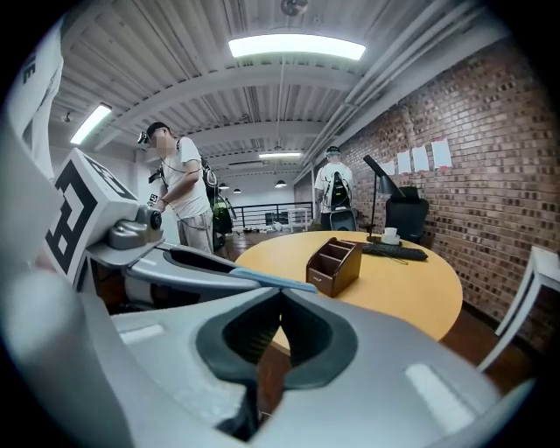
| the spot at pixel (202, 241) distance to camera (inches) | 36.9 |
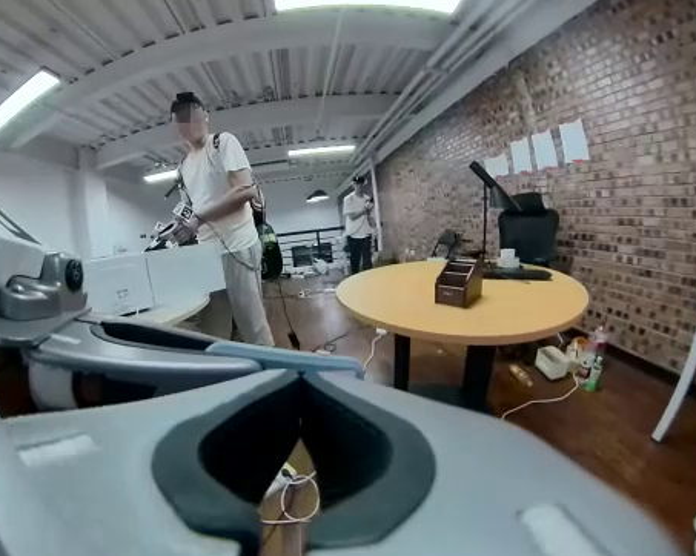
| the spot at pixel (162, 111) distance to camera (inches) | 81.5 |
